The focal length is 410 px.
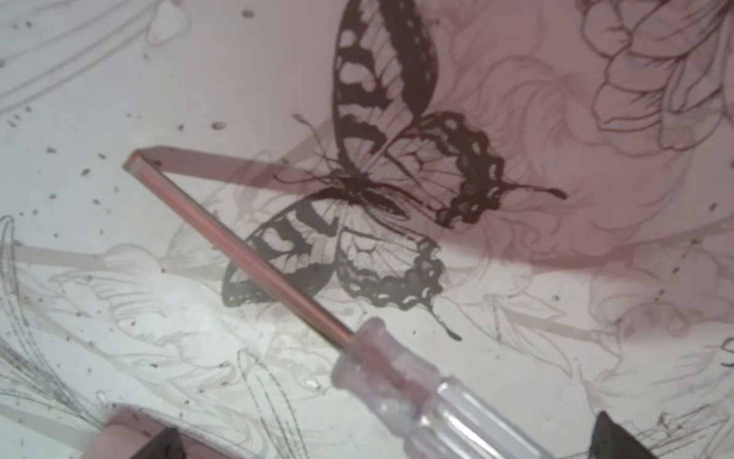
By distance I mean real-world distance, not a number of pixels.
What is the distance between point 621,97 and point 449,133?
3.8 cm

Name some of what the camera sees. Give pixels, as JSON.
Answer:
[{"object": "clear-handled screwdriver", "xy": [496, 450]}]

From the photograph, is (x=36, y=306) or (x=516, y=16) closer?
(x=516, y=16)

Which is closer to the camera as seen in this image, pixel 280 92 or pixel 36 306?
pixel 280 92

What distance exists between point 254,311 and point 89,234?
0.048 m

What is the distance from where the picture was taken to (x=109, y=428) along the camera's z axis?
0.453 feet

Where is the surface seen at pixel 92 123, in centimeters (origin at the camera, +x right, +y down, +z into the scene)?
(-6.7, -2.4, 10.4)

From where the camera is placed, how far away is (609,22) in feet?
0.273

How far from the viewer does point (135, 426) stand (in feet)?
0.459

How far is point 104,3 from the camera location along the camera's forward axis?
93mm

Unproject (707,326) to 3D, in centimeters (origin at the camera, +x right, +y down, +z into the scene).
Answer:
(9.0, 2.4, 10.6)

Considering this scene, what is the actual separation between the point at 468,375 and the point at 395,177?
0.059 m

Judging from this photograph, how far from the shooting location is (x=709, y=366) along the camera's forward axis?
0.110 metres

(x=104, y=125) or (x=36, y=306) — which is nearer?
(x=104, y=125)

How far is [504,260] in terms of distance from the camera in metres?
0.105

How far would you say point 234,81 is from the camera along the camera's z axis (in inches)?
3.80

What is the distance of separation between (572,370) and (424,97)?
0.082 meters

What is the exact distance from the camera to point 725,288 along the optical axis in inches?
3.99
